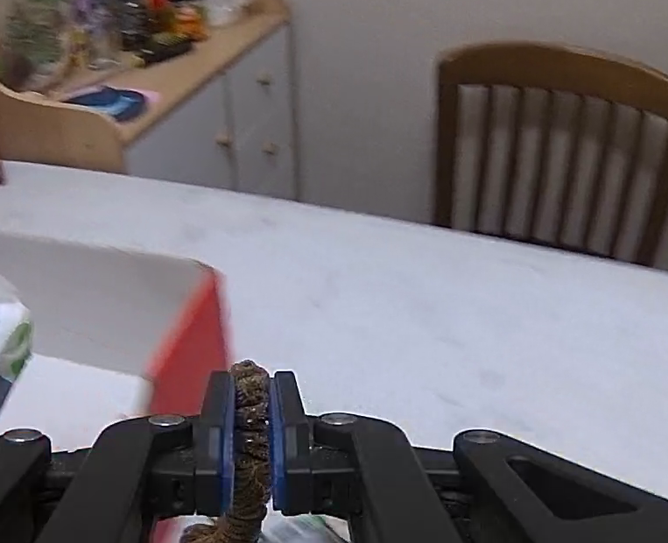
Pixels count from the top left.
Input: Seen from the camera, which is farther off, pixel x=522, y=8 or pixel x=174, y=441?
[a] pixel x=174, y=441 [b] pixel x=522, y=8
Output: b
Input: What's the z-distance of pixel x=365, y=190 from the camera?
[a] 1.34 m [b] 0.32 m [c] 0.65 m [d] 2.75 m
Output: a
Input: Pixel x=619, y=299 to pixel x=365, y=190, how far?
[a] 0.86 m [b] 0.19 m [c] 0.40 m [d] 0.09 m
Output: a
Input: Say which is more distant from the camera: pixel x=619, y=299 or pixel x=331, y=427.
[a] pixel x=619, y=299 [b] pixel x=331, y=427
Output: a
Input: Which lies at a shorter distance from the camera: pixel x=190, y=334 or pixel x=317, y=383?
[a] pixel x=190, y=334 [b] pixel x=317, y=383
Output: a
Input: What's the length of the vector from pixel x=522, y=8 to pixel x=331, y=427?
[a] 2.22 m [b] 1.10 m
Output: b
